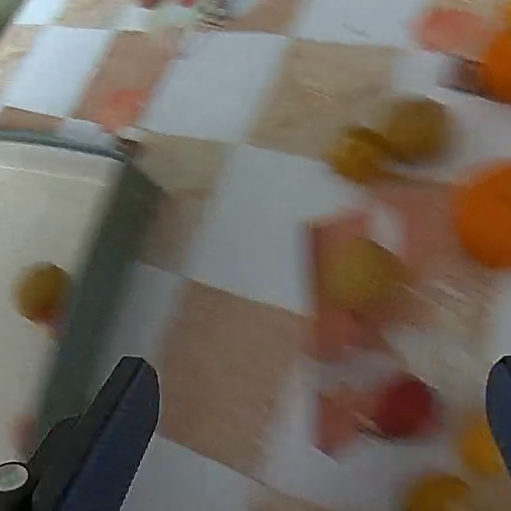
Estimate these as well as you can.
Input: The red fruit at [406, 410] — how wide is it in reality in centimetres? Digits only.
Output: 2.1
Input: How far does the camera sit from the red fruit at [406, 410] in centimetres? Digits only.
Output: 17.0
